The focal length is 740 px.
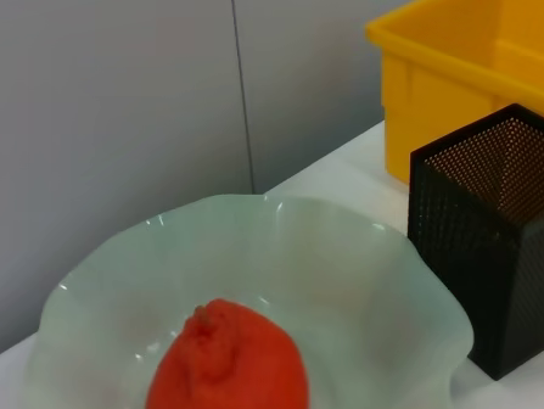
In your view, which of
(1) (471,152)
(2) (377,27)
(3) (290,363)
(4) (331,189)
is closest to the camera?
(3) (290,363)

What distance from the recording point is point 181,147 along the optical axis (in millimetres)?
531

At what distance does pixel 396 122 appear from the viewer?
0.50 meters

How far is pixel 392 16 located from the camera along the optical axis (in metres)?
0.47

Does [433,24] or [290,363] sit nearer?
[290,363]

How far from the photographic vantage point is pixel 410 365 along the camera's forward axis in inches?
14.66

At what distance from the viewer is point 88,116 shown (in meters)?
0.46

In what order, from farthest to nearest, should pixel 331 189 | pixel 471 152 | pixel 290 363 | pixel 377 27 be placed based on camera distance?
1. pixel 331 189
2. pixel 377 27
3. pixel 471 152
4. pixel 290 363

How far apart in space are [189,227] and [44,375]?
0.403 feet

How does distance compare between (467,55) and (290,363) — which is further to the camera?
(467,55)

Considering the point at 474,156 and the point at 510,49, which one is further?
the point at 510,49

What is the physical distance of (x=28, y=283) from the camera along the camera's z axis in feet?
1.58

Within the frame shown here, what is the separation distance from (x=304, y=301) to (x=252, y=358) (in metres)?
0.09

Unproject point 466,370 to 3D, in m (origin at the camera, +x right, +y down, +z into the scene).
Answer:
(0.103, 0.088, 0.406)

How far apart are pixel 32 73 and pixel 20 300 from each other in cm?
15.4

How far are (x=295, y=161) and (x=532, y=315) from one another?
284 millimetres

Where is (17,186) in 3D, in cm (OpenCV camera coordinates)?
(-15.5, -1.1, 44.6)

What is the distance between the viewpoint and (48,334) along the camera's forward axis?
371 mm

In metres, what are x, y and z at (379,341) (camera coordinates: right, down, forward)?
(0.057, 0.073, 0.401)

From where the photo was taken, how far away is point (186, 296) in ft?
1.43

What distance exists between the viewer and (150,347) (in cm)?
41.9

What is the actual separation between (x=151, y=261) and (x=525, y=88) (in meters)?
0.22

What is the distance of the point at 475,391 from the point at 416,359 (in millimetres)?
48
